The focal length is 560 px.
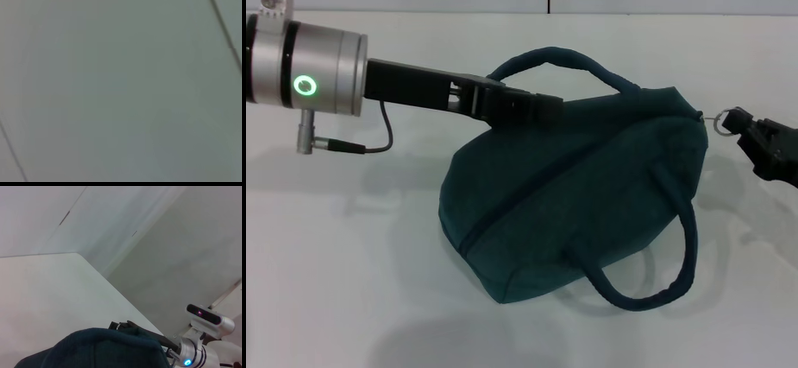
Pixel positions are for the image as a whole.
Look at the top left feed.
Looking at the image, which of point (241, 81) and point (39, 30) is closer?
point (241, 81)

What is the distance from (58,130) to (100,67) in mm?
107

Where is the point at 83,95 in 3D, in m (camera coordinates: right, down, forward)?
(-0.039, 0.004, 0.585)

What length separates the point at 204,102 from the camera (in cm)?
48.3

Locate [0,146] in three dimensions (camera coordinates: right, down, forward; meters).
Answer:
(-0.145, 0.067, 0.709)

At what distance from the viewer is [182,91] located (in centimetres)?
49.6

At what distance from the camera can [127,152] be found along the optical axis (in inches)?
22.17

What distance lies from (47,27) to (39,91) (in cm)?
7.7

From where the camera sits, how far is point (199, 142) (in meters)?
0.498

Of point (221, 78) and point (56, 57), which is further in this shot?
point (56, 57)

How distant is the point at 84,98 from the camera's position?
0.585 m

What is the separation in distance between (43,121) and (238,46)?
27.4 centimetres

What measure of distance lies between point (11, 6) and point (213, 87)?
0.261 metres

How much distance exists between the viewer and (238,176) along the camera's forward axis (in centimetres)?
47.9

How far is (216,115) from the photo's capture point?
478mm

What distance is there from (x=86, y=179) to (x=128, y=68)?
0.151 meters

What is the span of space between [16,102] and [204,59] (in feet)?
0.899

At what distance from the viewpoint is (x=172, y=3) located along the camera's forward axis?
1.569 ft

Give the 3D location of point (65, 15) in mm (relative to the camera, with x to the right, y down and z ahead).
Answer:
(-55, -75, 571)

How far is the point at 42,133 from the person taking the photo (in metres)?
0.647
